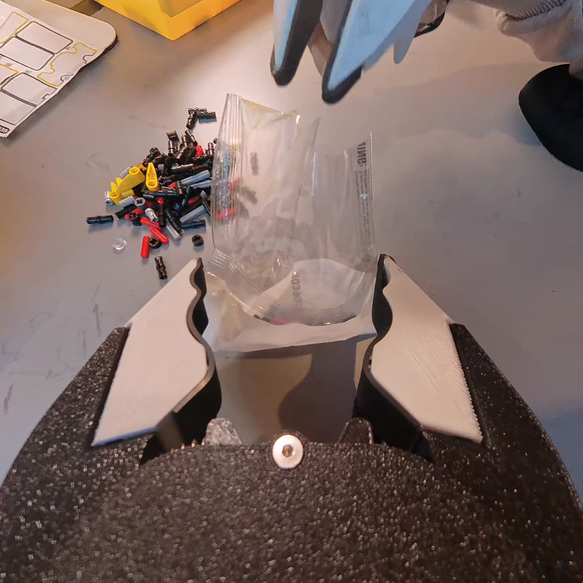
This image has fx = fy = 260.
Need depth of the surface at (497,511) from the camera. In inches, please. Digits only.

1.9

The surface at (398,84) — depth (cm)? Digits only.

25.4

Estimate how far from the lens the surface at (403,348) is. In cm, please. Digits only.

8.0

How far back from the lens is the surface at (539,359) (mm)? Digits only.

162

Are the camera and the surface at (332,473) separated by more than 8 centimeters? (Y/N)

N.

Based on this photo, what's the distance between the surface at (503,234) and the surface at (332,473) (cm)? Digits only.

22.3

